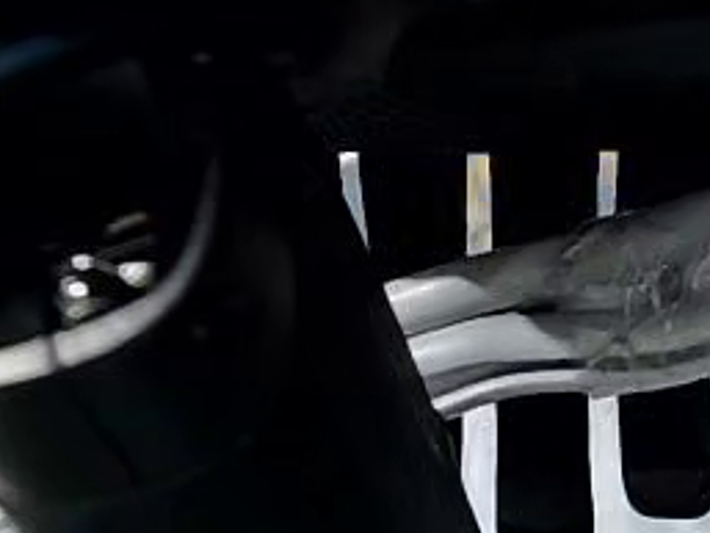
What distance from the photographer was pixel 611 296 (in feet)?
0.289

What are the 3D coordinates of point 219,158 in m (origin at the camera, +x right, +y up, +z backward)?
(-0.008, 0.006, -0.056)

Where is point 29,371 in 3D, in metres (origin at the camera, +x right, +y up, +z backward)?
(-0.019, -0.006, -0.052)

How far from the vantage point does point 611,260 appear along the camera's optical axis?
0.289ft

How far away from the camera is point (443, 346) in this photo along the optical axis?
0.093 metres

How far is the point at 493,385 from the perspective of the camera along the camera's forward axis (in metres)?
0.093

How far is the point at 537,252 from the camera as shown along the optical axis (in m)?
0.092

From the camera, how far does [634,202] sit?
0.097 m

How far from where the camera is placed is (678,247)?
0.084 metres

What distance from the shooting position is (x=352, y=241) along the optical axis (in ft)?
0.212

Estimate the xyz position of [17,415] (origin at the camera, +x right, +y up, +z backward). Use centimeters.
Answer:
(-2.0, -0.9, -5.3)

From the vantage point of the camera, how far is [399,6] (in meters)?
0.057

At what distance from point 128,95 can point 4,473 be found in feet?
0.083
